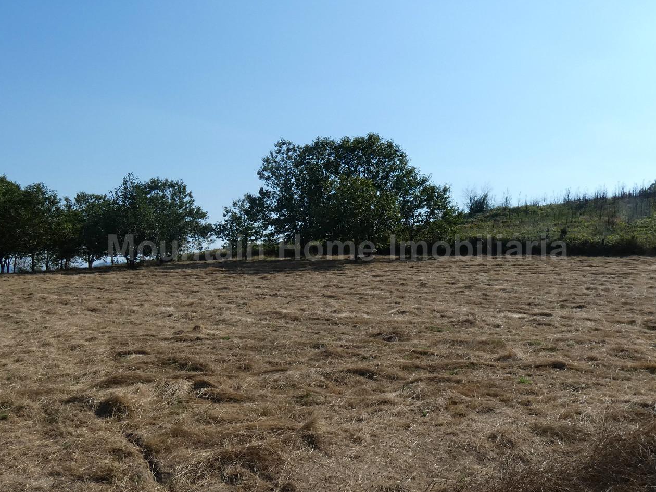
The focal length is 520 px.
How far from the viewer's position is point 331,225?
25208 mm

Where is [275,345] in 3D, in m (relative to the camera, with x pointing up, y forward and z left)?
(-1.63, 8.40, 0.85)

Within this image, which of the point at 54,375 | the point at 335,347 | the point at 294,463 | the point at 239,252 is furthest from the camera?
the point at 239,252

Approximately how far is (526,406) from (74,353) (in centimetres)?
643

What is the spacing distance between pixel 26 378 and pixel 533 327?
8.22 metres

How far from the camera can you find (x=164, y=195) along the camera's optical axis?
28933mm

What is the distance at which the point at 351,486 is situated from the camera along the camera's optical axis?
380cm

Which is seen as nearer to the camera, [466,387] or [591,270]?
[466,387]

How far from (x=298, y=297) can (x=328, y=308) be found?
241 centimetres

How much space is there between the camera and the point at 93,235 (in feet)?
91.0

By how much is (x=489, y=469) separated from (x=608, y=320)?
24.5ft

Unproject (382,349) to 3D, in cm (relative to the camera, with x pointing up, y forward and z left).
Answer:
(-162, 810, -86)

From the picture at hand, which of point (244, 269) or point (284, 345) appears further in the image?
point (244, 269)

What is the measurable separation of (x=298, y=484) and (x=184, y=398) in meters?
2.40

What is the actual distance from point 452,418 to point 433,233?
21.5m

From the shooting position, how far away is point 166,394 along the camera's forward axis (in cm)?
594

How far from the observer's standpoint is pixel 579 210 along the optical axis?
33587mm

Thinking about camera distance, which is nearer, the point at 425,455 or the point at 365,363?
the point at 425,455

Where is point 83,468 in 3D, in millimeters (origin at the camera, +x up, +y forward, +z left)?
(-1693, 3960, 1862)

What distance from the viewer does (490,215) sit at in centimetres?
3627

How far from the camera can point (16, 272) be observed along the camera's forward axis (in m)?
27.8

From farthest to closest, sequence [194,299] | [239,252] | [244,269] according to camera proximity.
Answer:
[239,252]
[244,269]
[194,299]

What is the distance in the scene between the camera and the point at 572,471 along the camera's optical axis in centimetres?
363
